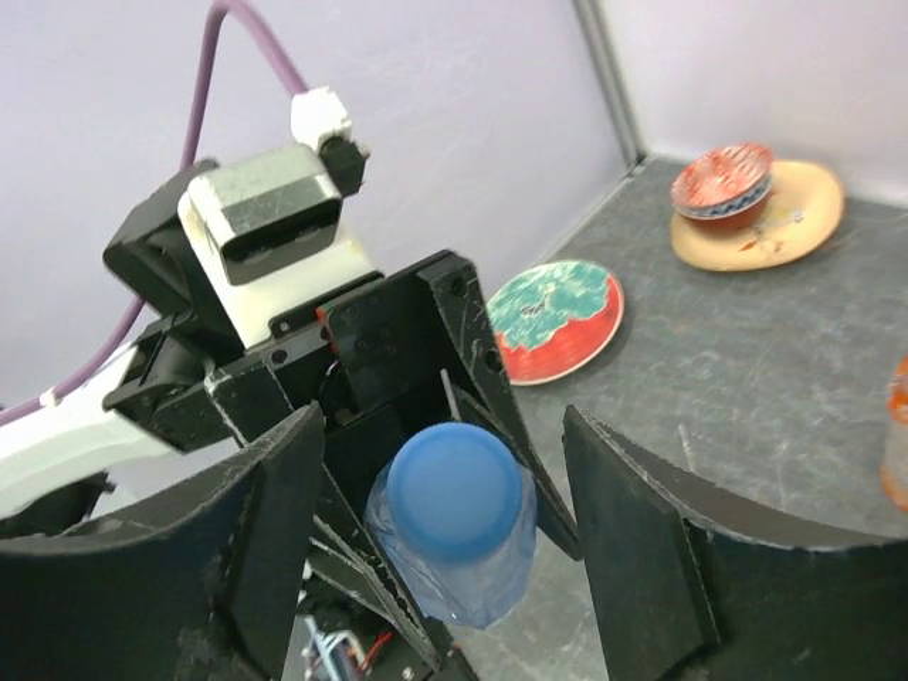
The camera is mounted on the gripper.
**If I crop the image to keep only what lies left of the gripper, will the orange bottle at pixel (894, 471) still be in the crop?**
no

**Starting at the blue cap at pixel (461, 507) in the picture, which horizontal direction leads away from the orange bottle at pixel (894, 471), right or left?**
left

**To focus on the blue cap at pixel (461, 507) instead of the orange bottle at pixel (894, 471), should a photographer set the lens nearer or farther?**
nearer

